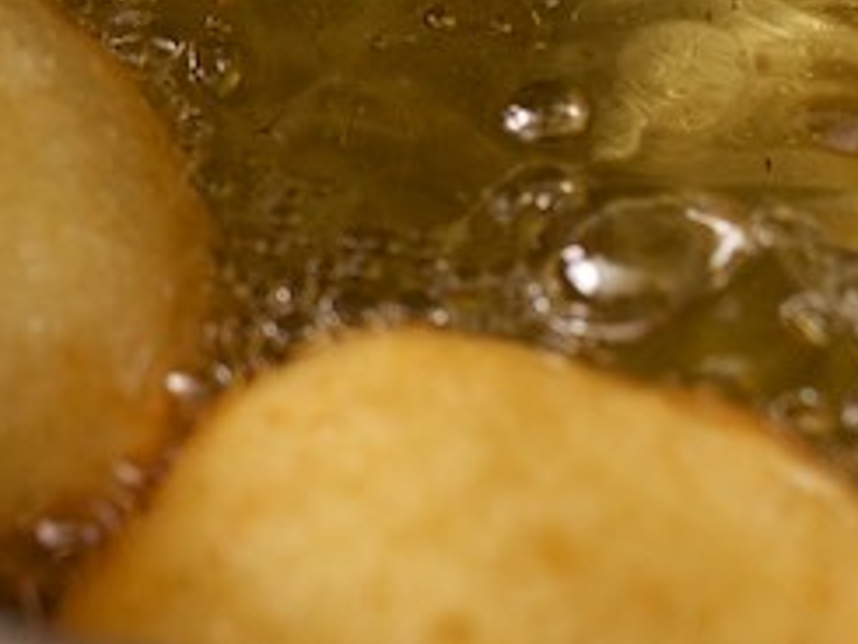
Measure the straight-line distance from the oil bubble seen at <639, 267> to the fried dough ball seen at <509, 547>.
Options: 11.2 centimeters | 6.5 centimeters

6.5 centimeters

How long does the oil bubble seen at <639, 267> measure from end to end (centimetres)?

2.2 centimeters

